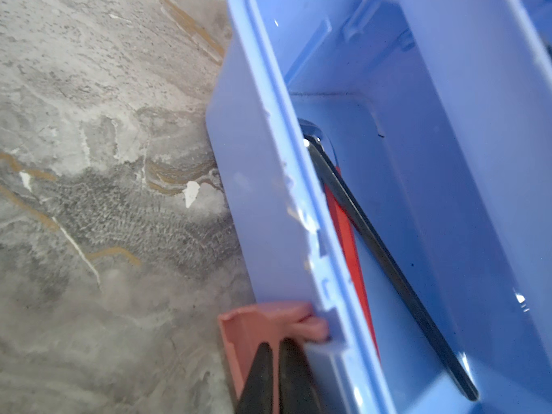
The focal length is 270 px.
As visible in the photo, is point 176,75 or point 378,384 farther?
point 176,75

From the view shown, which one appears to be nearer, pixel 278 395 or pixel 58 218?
pixel 278 395

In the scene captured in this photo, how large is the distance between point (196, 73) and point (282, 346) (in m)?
0.14

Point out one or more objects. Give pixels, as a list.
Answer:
- pink latch (265, 319)

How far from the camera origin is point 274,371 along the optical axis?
0.09 meters

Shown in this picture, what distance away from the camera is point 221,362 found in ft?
0.40

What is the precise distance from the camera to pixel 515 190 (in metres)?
0.10

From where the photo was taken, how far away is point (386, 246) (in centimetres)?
18.9

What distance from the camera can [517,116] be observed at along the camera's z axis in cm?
9.7

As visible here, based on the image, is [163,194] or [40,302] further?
[163,194]

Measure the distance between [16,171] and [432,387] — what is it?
247 mm

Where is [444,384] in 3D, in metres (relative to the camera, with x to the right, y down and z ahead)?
(0.112, 0.110, 0.183)

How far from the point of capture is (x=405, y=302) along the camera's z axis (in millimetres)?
185

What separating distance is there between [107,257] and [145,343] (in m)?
0.04

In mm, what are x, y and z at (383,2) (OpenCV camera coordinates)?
(51, -90, 126)

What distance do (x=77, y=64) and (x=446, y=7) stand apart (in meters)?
0.16

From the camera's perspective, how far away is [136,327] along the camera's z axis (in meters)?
0.11

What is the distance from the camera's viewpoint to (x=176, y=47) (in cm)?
15.0
